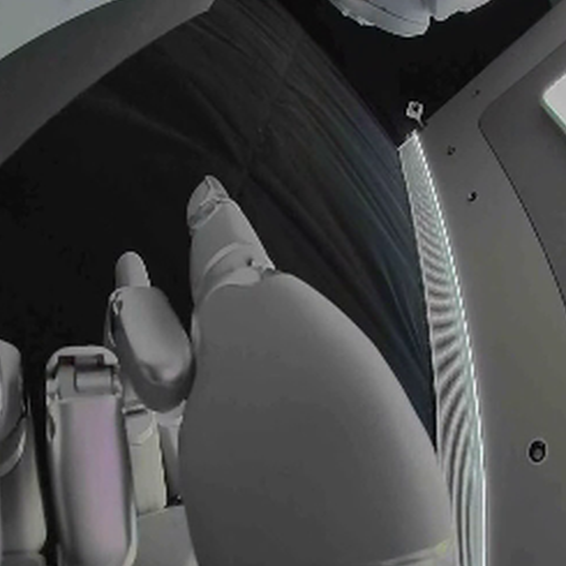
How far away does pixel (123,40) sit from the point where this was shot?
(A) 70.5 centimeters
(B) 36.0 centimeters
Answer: (B) 36.0 centimeters
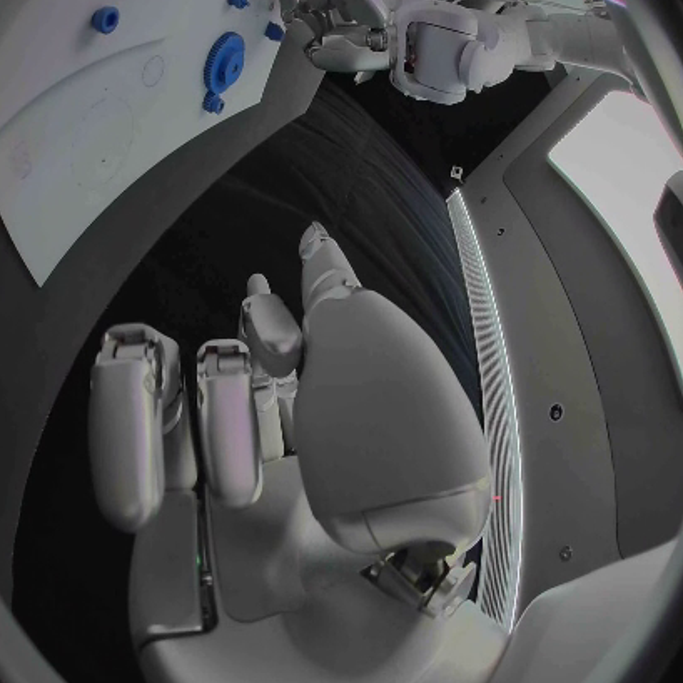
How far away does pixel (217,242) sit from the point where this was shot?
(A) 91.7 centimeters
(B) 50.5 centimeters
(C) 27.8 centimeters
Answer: (B) 50.5 centimeters
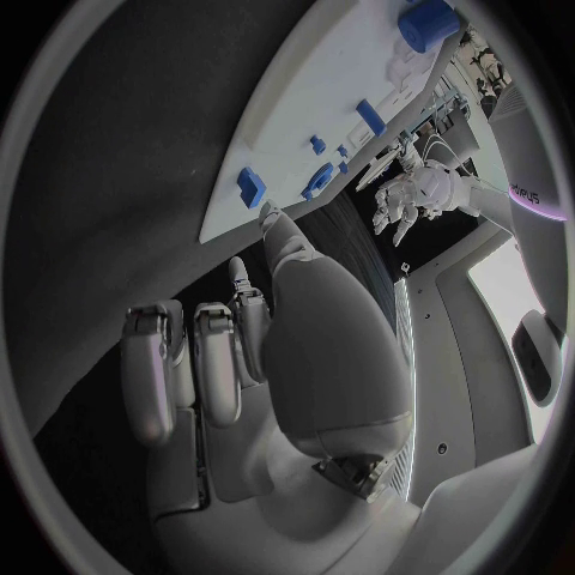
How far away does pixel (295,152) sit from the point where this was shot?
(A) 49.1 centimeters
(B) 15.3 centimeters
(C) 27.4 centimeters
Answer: (B) 15.3 centimeters
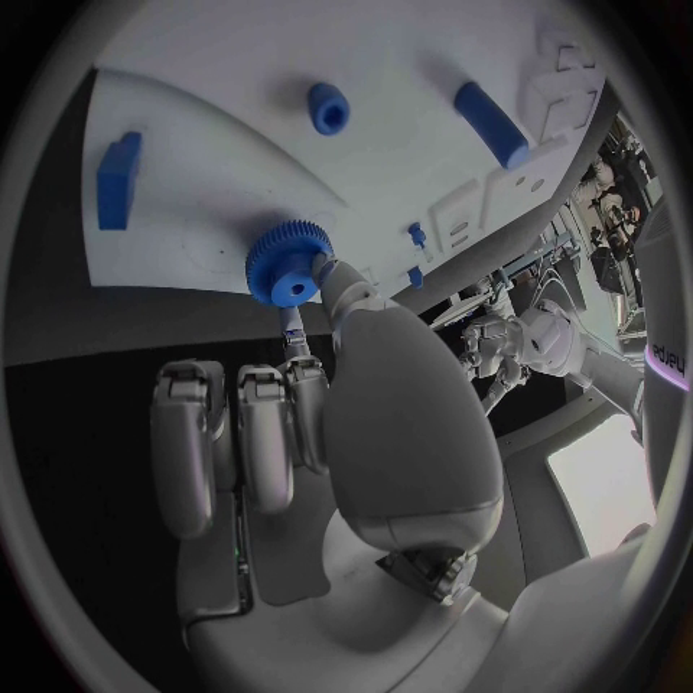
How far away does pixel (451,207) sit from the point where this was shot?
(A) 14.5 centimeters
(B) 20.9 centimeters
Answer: (A) 14.5 centimeters
